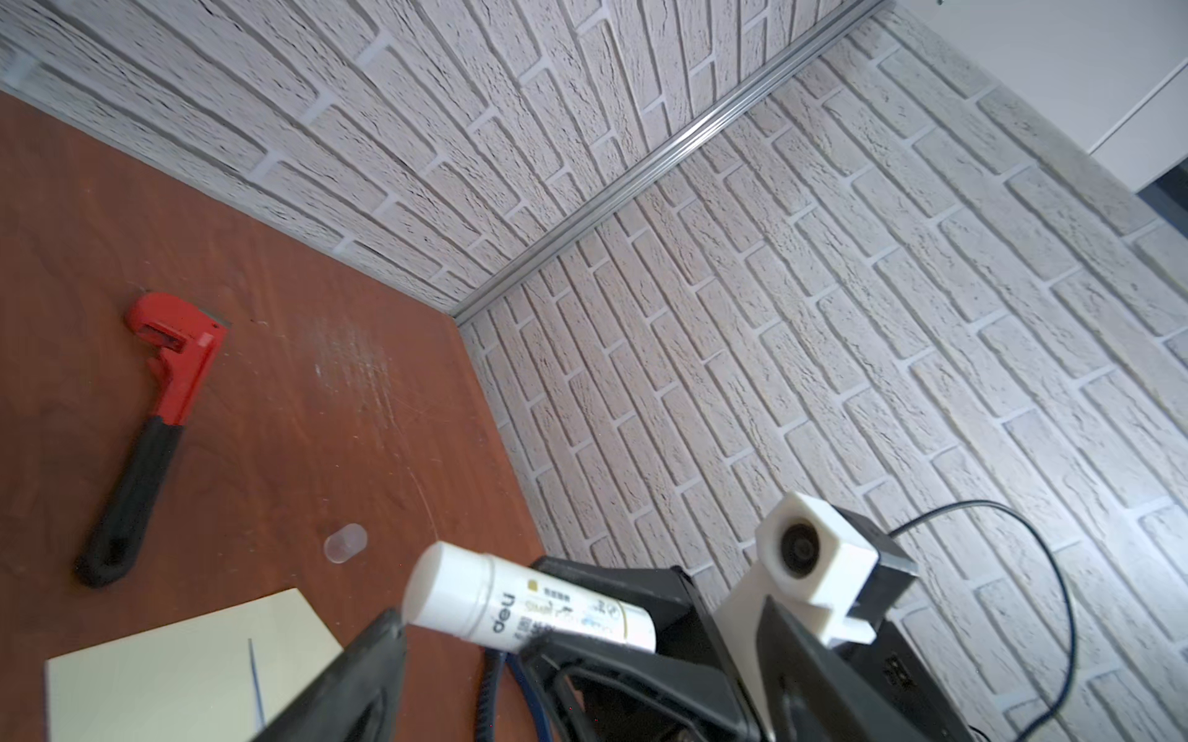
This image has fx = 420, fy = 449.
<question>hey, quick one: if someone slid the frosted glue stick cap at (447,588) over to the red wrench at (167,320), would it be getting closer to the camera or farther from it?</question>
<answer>farther</answer>
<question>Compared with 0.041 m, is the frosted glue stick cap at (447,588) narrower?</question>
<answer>yes</answer>
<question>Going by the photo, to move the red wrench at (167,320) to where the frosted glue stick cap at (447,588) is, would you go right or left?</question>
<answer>right</answer>
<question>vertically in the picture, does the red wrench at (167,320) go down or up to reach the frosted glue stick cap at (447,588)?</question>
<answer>down</answer>
